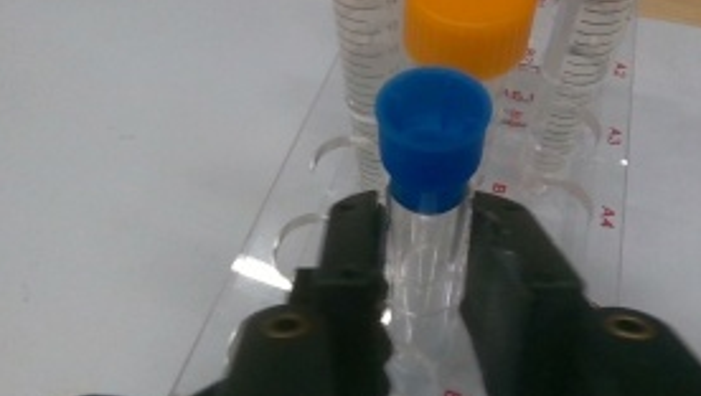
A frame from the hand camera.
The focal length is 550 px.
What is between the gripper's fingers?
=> A clear tube with a blue cap is between the gripper's fingers.
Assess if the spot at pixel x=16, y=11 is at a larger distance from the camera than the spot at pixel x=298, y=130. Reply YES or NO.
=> YES
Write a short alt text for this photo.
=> A black robotic gripper at a capped tube in a clear rack on a white surface.
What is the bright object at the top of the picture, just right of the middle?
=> It is an orange cap, seemingly on a tube.
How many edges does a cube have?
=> A cube has 12 edges.
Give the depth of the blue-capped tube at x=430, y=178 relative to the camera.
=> 2.9 inches
